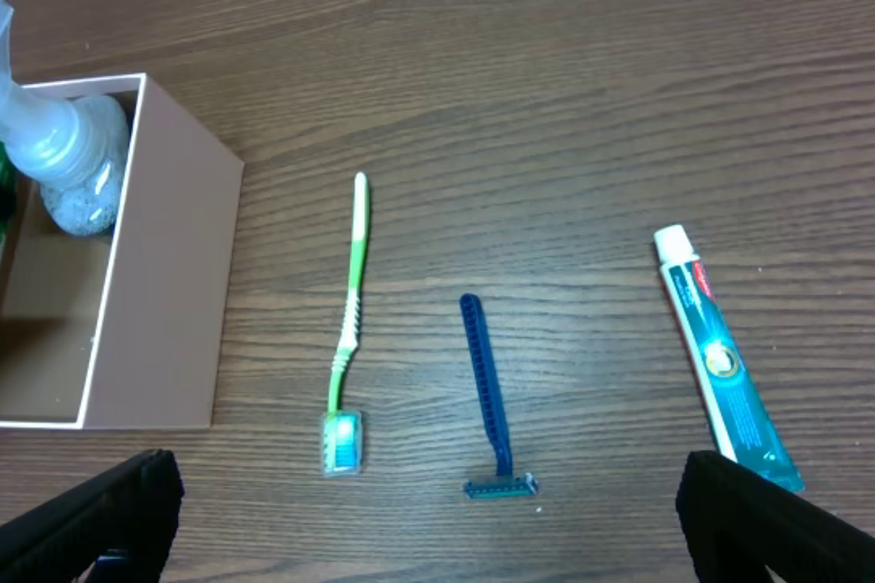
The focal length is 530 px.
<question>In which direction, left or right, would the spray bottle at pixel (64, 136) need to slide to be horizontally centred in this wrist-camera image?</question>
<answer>Right</answer>
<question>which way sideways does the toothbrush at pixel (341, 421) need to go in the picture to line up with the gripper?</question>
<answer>Right</answer>
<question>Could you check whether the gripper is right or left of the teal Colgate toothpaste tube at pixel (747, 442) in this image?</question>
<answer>Left</answer>
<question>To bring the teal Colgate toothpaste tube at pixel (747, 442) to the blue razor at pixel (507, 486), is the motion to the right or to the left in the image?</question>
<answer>Left</answer>
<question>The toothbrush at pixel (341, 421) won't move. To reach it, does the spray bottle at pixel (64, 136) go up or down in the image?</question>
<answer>Down</answer>
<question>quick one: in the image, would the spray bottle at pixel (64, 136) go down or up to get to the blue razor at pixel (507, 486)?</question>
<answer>Down</answer>
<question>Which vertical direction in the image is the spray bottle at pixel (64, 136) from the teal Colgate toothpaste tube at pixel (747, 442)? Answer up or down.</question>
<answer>Up</answer>
